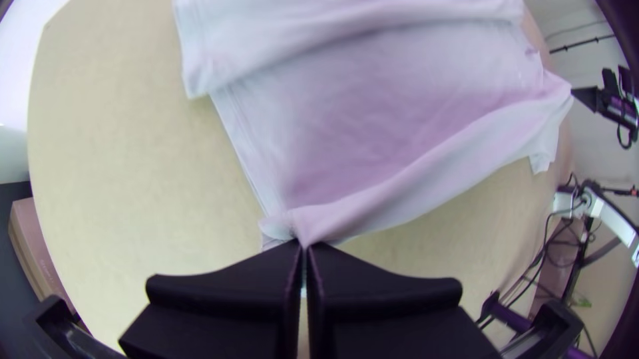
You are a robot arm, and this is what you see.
Estimate the distance from the camera to point (440, 24). In cm, please. Don't use digits. Answer: twenty-one centimetres
how far away is point (351, 8) from the camera in this shot
In cm, please. Don't use digits. Answer: nineteen centimetres
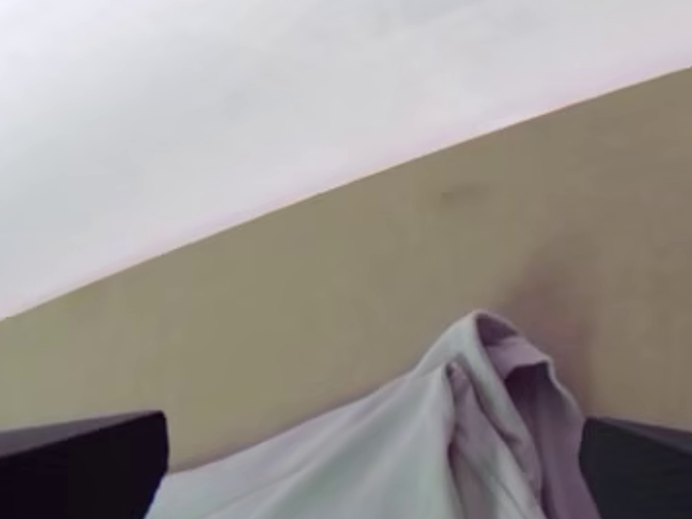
Estimate the distance from the camera to point (461, 311). In cm, please. Don't use digits. Answer: thirty-seven centimetres
how far away is point (329, 325) from the camera in this shot
In cm, please. Don't use digits. Answer: forty-one centimetres
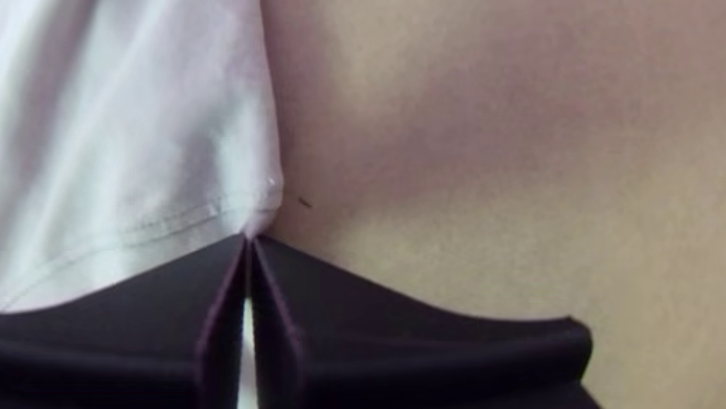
Estimate the distance from the camera to point (283, 276). In cm, please. Don't use digits. Answer: eight centimetres
how far away is point (665, 87) from the camera in this shot
In cm, please. Don't use digits. Answer: twelve centimetres
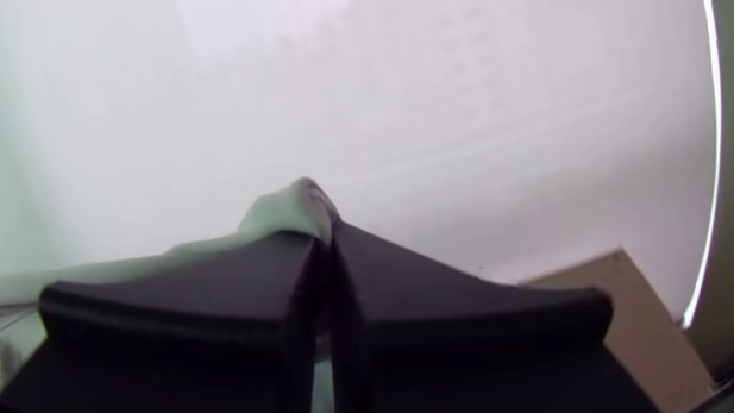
Estimate the distance from the camera to point (621, 131). In cm, please. Don't use digits. Answer: fifty-five centimetres
how far away is point (369, 174) from the camera in this shot
In cm, please. Don't use digits. Answer: fifty-nine centimetres
